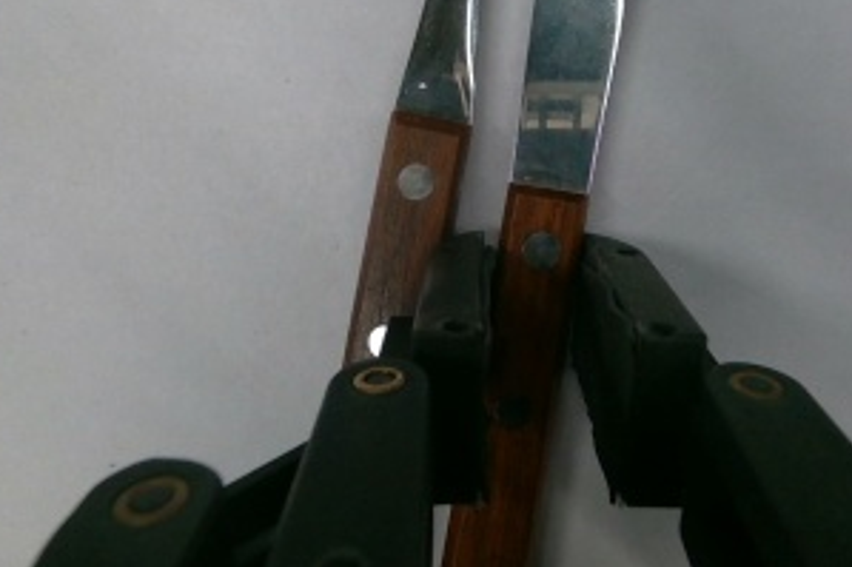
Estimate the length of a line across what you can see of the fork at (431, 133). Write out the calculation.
Actual span ≈ 1.3 cm
Opposite edges: (387, 125), (468, 140)
Span in pixels = √((468 − 387)² + (140 − 125)²) = 82 px
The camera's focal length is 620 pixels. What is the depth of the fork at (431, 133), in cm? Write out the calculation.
Distance from the camera = focal length × actual span / span in pixels = 620 × 1.3 / 82 = 9.8 cm
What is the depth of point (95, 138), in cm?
10.9
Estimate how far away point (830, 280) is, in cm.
10.4
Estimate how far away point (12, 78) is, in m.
0.109
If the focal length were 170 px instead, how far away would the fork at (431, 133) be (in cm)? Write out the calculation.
Distance from the camera = focal length × actual span / span in pixels = 170 × 1.3 / 82 = 2.7 cm
